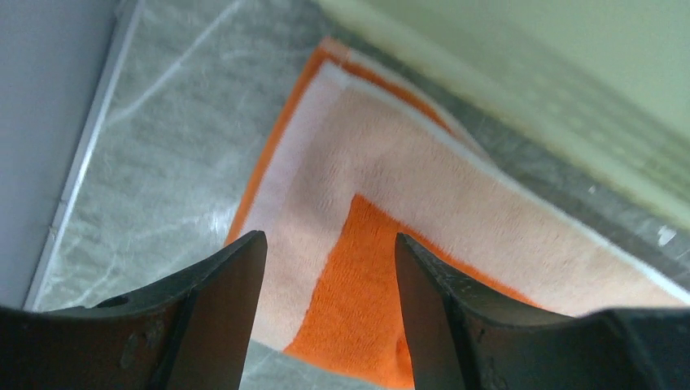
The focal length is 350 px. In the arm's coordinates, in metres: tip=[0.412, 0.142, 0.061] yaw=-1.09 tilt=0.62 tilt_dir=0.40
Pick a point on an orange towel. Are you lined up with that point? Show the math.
Orange towel: pixel (374, 170)
Where the gripper would land if lowered straight down: (328, 210)
Offset right in the image ≈ 0.024 m
Offset up in the image ≈ 0.022 m
Image right, in the arm's axes = (cos(yaw), sin(yaw)) = (cos(-1.09), sin(-1.09)) = (0.462, -0.887)
Image up, in the arm's axes = (-sin(yaw), cos(yaw)) = (0.887, 0.462)
Move = offset right × image right + offset up × image up = 0.024 × (0.462, -0.887) + 0.022 × (0.887, 0.462) = (0.031, -0.011) m
New position = tip + move = (0.412, 0.142) + (0.031, -0.011) = (0.443, 0.131) m
Distance to move = √(0.031² + (-0.011)²) = 0.033 m
Lined up (within 0.02 m)? 0.033 ≥ 0.02, so no
